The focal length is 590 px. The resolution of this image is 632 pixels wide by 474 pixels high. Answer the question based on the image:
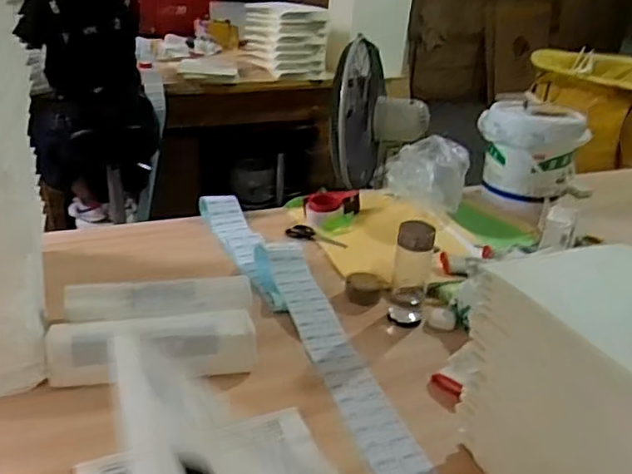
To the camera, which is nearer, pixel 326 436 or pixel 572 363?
pixel 572 363

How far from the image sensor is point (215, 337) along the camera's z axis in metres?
0.888

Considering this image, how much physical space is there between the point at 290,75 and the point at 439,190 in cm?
154.7

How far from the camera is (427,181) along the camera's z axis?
1357mm

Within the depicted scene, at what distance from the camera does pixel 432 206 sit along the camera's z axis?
1382mm

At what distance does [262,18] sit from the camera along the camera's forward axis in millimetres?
2763

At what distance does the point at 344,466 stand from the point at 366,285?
0.436 metres

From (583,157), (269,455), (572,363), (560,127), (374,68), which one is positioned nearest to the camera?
(269,455)

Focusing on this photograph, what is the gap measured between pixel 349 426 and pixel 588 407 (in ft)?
1.115

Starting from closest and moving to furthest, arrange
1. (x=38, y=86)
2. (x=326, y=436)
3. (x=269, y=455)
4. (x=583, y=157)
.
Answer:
(x=269, y=455) → (x=326, y=436) → (x=38, y=86) → (x=583, y=157)

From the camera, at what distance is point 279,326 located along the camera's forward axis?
3.395 feet

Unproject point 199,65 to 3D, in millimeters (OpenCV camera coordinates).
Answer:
(-511, -757, 2610)

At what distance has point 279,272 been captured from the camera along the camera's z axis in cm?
117.0

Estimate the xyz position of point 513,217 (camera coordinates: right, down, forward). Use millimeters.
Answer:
(503, -50, 1509)

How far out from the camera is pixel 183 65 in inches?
105.18

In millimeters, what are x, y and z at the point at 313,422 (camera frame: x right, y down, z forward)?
(-3, 259, 828)

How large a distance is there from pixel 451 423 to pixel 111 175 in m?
1.775

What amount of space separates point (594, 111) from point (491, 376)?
6.135ft

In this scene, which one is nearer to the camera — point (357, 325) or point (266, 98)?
point (357, 325)

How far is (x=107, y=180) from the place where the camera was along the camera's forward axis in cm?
226.5

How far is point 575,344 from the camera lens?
589mm

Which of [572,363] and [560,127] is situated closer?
[572,363]

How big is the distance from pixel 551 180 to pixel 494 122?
207 millimetres
